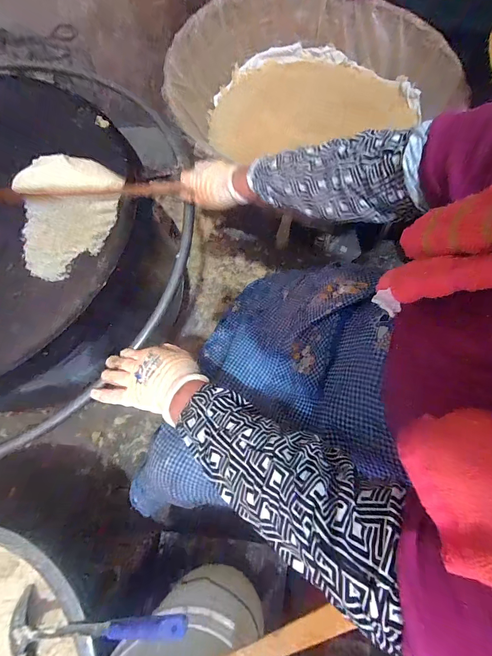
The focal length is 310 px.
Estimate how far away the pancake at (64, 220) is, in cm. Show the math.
Edge pixels: (61, 153), (61, 281)
Physical size ≈ 20.8 cm
Size in the image = 281 - 153 = 128 px
Depth = focal length × physical size / size in the image = 310 × 20.8 / 128 = 50.4 cm
